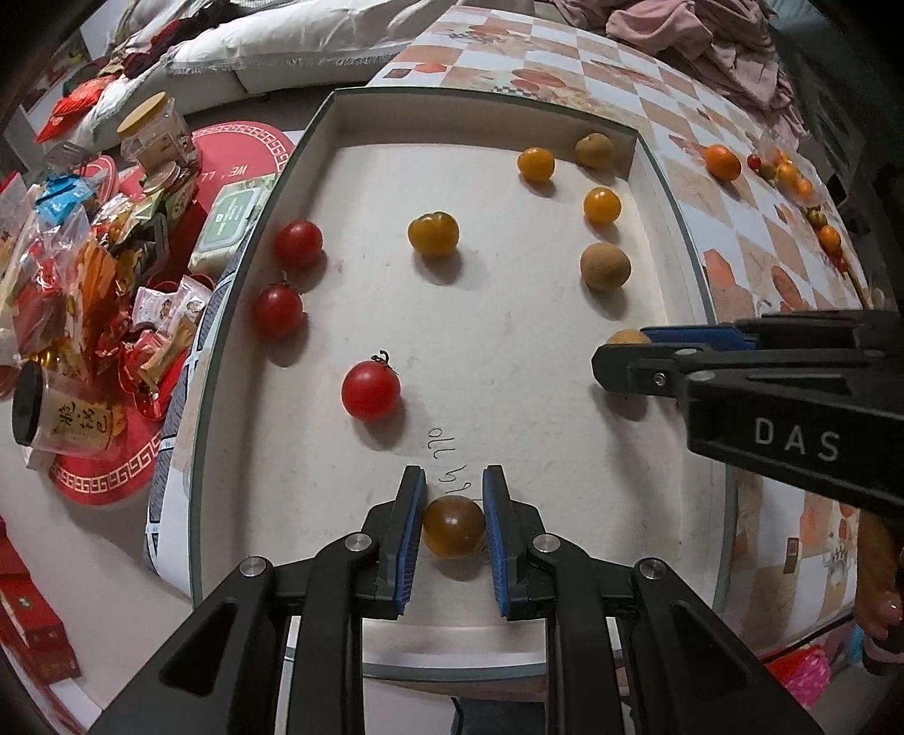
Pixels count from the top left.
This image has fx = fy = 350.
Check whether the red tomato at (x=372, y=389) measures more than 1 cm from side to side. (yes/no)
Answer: Yes
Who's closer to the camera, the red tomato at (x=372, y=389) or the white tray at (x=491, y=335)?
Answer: The red tomato
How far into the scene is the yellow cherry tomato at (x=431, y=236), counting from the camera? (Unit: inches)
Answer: Roughly 5.5 in
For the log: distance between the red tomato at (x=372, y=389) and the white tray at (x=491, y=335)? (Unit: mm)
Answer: Roughly 57 mm
